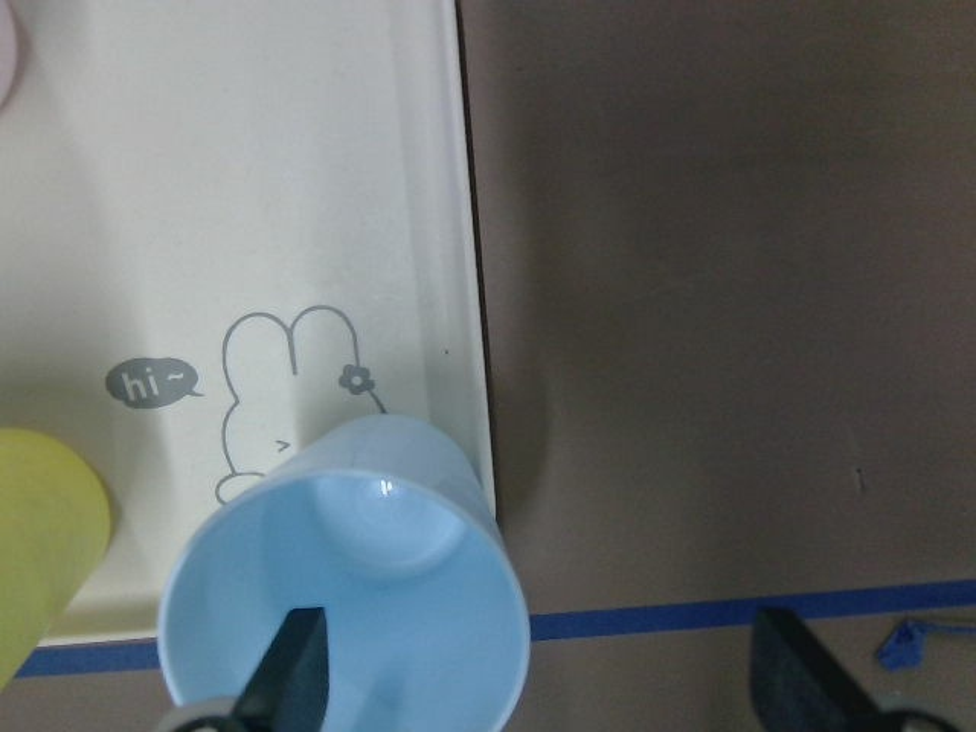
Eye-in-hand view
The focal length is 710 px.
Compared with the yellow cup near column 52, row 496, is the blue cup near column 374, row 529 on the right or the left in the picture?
right
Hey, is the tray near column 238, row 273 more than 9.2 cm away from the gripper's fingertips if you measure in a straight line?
yes
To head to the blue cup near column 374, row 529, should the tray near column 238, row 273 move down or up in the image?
down
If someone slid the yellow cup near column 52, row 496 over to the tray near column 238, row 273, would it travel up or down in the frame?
up
